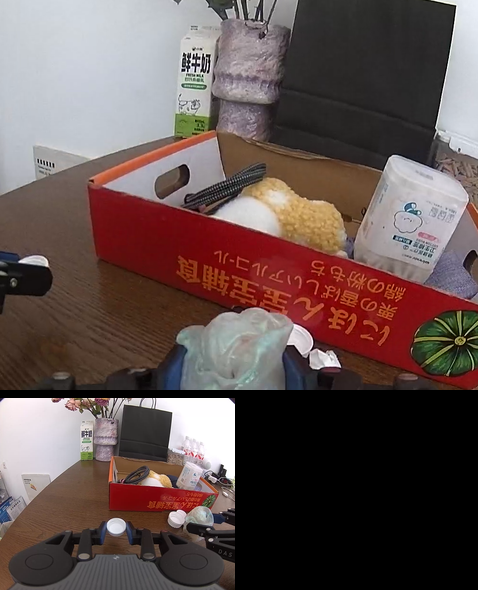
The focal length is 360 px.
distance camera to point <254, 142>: 441 millimetres
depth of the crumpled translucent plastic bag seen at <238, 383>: 105 millimetres
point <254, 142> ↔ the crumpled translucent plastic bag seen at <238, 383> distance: 361 millimetres
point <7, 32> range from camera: 1110 millimetres
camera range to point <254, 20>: 555 millimetres
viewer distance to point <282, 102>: 579 millimetres
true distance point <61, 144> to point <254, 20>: 834 millimetres
